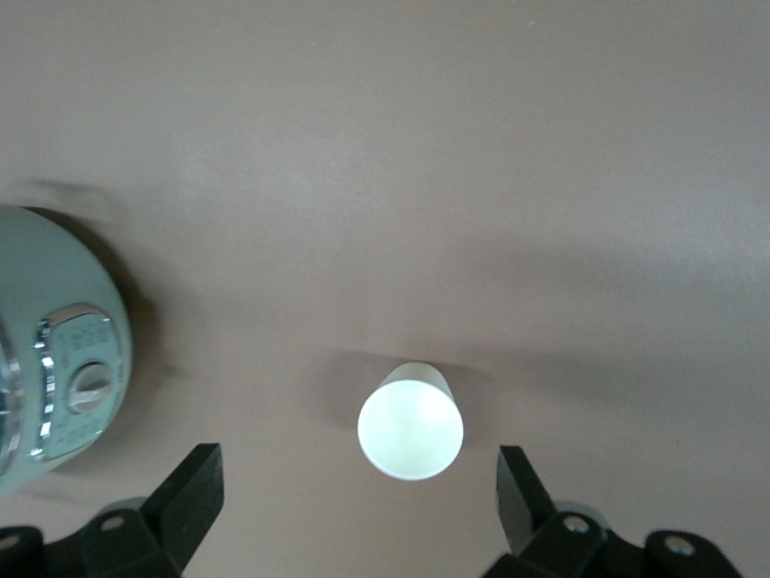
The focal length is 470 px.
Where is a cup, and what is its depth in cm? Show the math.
Pixel: (409, 422)
Endpoints: (375, 390), (453, 460)
Span in pixels = sqrt((453 - 375)^2 + (460 - 390)^2) = 105 px
True span ≈ 7.7 cm
Distance = focal length * true span / span in pixels = 470 * 7.7 / 105 = 34.5 cm
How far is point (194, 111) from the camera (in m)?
0.40
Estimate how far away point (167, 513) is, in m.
0.12
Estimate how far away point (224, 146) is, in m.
0.41
